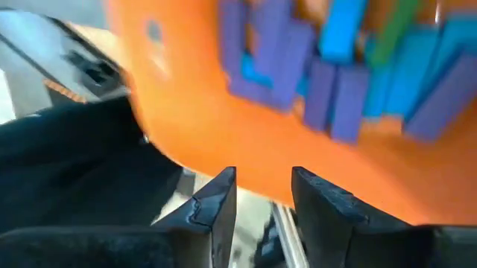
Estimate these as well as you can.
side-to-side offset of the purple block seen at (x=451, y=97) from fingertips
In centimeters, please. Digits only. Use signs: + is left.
-16
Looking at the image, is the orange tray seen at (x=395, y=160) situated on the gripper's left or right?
right
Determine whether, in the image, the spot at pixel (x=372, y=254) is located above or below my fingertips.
below
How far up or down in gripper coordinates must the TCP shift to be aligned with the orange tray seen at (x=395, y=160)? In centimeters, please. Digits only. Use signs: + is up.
-5
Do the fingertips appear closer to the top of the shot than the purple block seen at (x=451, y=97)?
no
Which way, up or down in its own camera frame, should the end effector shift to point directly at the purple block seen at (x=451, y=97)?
up
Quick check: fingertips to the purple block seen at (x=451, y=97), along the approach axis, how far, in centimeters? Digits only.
9
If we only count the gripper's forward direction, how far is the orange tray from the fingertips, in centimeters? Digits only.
12
